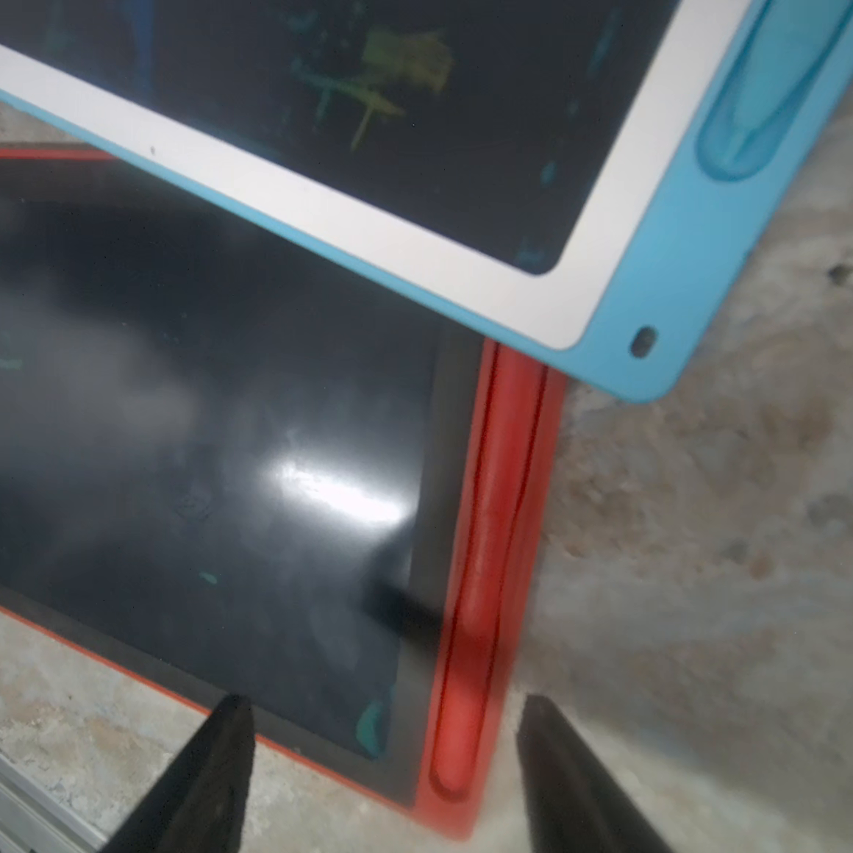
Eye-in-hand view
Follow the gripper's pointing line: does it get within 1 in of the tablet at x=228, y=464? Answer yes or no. No
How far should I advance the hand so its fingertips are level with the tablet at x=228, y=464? Approximately 44 mm
